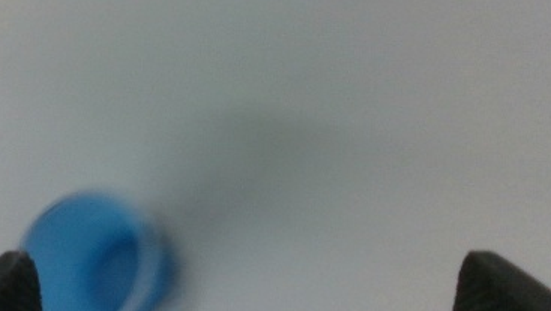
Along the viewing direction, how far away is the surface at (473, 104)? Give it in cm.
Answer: I'd say 40.9cm.
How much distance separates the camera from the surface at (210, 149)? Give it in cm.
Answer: About 41.9cm.
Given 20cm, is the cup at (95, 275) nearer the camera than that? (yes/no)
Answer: No.
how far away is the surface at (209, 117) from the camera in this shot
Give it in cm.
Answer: Somewhere near 42.5cm.
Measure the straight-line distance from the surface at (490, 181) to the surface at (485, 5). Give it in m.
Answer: Somewhere around 0.109m.
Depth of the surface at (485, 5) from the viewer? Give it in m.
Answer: I'd estimate 0.425m.
